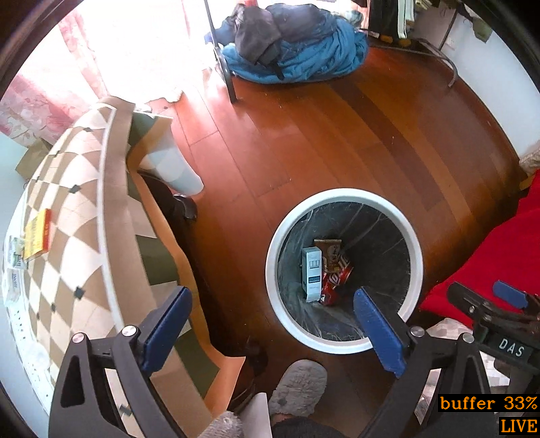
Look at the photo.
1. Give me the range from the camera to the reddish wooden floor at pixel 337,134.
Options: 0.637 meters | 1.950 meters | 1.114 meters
0.637 meters
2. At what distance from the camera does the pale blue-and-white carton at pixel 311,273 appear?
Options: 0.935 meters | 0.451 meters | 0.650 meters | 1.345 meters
0.451 meters
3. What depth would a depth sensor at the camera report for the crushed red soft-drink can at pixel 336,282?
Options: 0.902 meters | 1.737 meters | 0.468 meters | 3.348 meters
0.468 meters
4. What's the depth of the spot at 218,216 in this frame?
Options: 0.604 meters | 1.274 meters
0.604 meters
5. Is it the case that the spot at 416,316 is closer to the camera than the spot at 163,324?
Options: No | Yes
No
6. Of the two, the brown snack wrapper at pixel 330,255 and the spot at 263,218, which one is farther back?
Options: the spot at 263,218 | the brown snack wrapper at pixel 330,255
the spot at 263,218
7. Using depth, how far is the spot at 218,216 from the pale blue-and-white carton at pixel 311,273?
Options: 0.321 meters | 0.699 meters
0.321 meters
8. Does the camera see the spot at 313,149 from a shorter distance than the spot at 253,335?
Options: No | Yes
No
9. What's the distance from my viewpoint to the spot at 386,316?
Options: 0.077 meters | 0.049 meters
0.077 meters
